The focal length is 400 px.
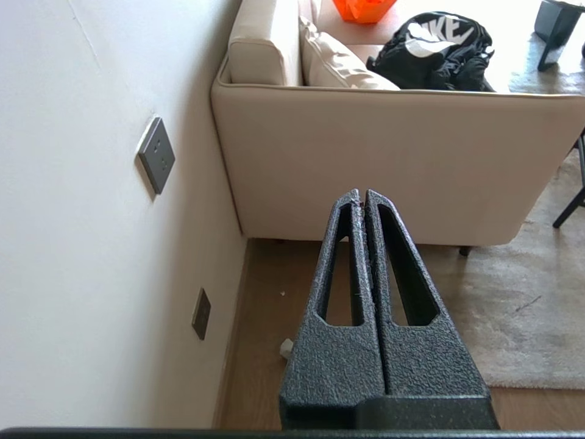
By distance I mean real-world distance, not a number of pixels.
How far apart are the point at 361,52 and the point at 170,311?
115.5cm

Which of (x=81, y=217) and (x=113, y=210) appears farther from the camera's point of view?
(x=113, y=210)

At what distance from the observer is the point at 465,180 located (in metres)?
0.978

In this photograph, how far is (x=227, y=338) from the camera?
3.605 ft

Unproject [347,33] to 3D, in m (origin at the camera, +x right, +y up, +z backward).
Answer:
(0.213, 0.712, -1.523)

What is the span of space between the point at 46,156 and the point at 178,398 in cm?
52.7

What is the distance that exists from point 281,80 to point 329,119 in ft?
0.436

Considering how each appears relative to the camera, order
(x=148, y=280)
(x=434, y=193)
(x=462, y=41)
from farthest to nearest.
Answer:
(x=462, y=41) → (x=434, y=193) → (x=148, y=280)

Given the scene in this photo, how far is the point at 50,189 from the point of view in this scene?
390mm

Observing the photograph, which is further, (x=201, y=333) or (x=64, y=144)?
(x=201, y=333)

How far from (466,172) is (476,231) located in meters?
0.263

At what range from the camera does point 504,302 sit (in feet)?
3.966

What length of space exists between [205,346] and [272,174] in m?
0.435

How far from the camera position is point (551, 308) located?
1186 mm

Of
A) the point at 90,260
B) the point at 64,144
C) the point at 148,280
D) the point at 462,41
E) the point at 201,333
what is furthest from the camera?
the point at 462,41

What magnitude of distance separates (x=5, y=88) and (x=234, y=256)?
2.793ft

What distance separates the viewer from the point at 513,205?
1.036 meters

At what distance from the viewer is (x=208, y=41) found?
33.32 inches

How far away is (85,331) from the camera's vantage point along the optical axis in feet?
1.477

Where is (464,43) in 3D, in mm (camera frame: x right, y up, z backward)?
(570, 582, -1275)

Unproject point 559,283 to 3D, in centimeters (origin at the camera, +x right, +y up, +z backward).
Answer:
(88.6, -21.4, -124.0)

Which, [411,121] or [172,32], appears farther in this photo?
[411,121]

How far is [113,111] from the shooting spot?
49.3cm
